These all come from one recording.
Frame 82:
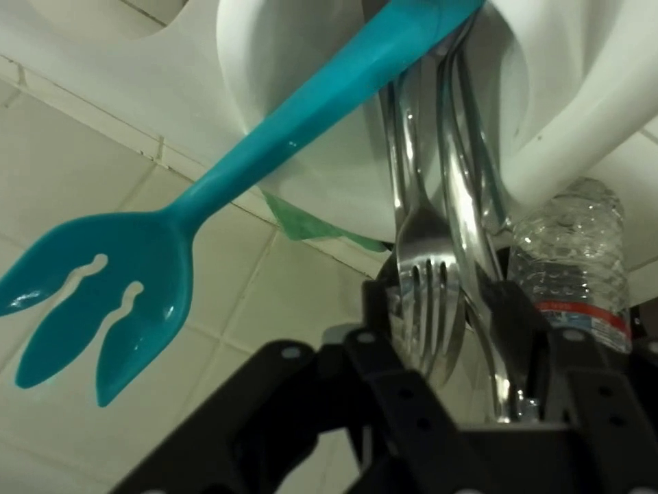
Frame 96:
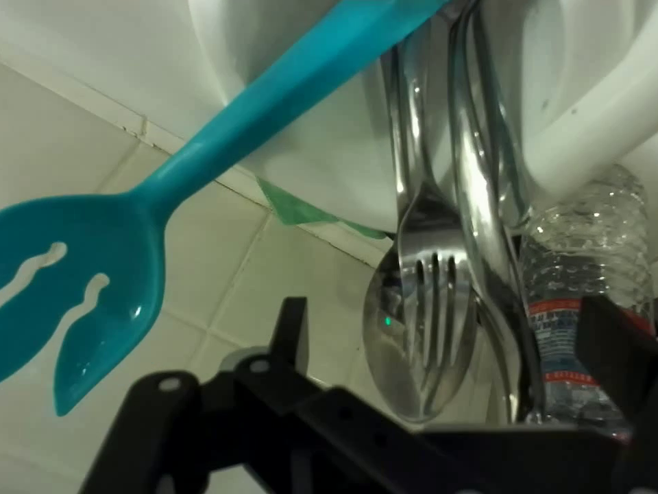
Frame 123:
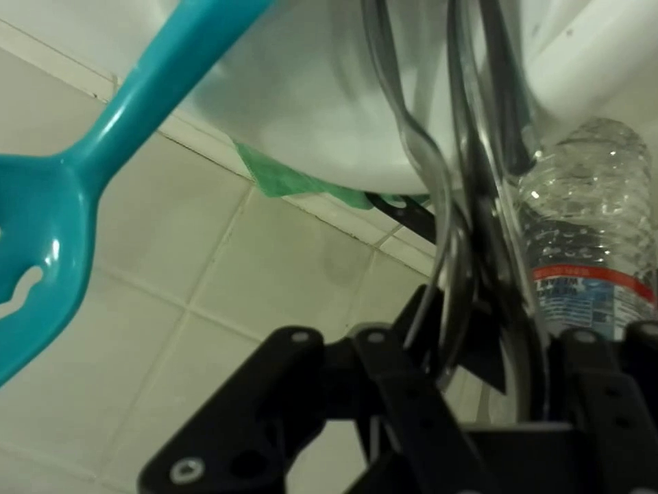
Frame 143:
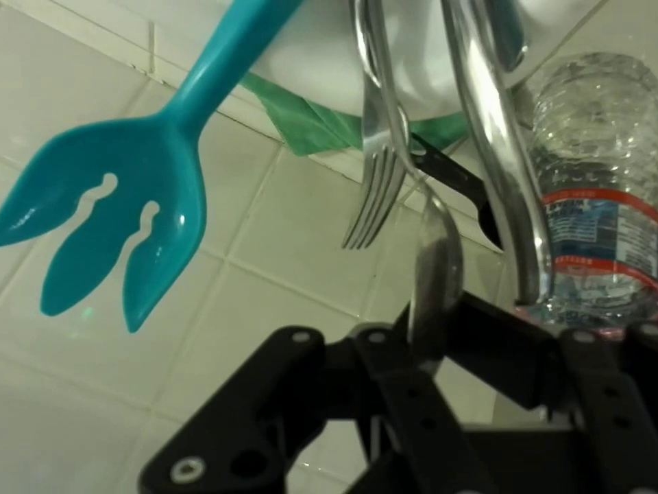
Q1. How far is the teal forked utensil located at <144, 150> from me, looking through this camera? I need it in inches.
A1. 7.6 in.

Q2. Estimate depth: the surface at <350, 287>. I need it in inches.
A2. 15.6 in.

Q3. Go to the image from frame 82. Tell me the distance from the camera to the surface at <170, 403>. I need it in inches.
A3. 13.9 in.

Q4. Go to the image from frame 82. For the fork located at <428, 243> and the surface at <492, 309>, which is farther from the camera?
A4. The fork located at <428, 243>.

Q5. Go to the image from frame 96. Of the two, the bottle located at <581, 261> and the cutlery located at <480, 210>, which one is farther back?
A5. The bottle.

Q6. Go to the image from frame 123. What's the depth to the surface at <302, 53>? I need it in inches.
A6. 5.9 in.

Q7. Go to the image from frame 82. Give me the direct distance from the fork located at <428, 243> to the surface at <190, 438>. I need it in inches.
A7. 4.8 in.

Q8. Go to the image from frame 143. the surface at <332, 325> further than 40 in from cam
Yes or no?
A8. No.

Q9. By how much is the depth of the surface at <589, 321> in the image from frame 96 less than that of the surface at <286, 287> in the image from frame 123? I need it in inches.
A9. 9.0 in.

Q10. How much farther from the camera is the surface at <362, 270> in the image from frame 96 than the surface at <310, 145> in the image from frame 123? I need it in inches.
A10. 10.6 in.

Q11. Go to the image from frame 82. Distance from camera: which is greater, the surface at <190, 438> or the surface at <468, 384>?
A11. The surface at <468, 384>.

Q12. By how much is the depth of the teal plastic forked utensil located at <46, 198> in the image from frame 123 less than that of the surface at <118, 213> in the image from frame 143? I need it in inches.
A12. 1.5 in.

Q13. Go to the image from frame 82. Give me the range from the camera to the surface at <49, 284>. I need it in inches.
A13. 7.5 in.

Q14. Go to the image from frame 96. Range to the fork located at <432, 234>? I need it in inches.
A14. 6.5 in.

